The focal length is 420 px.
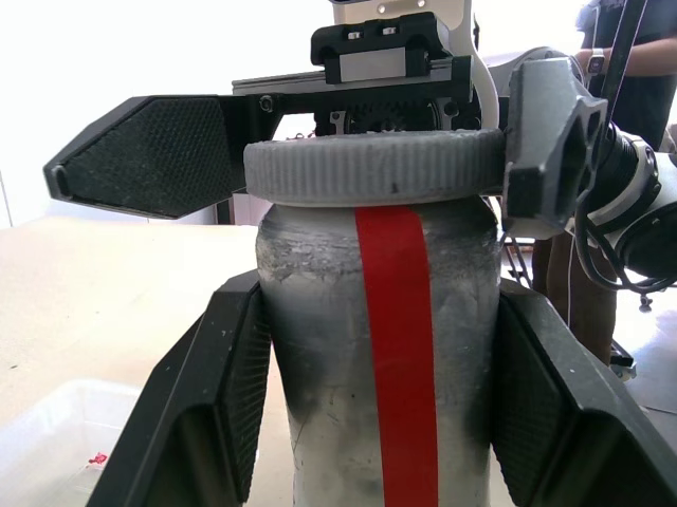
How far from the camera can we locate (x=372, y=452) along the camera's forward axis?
0.075 meters

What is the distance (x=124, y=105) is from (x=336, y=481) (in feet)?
0.272

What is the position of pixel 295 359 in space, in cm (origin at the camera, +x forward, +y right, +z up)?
(7.7, -0.8, -1.9)

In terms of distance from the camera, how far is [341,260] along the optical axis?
0.215 feet

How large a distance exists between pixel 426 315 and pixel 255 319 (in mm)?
33

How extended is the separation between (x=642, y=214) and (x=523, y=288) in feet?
0.776

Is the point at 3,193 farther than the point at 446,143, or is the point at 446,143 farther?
the point at 3,193

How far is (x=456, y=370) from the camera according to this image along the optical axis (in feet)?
0.231

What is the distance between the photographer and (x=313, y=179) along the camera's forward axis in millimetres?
64

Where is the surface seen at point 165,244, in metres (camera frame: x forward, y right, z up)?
(0.664, -0.276, 0.018)

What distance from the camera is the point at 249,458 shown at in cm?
7.4

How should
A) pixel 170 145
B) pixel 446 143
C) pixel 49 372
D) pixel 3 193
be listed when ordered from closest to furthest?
pixel 446 143, pixel 170 145, pixel 49 372, pixel 3 193

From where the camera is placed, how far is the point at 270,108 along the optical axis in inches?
4.67

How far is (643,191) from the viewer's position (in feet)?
0.820

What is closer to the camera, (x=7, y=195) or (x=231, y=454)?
(x=231, y=454)

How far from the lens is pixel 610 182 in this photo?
0.812 feet

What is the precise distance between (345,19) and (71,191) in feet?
0.327
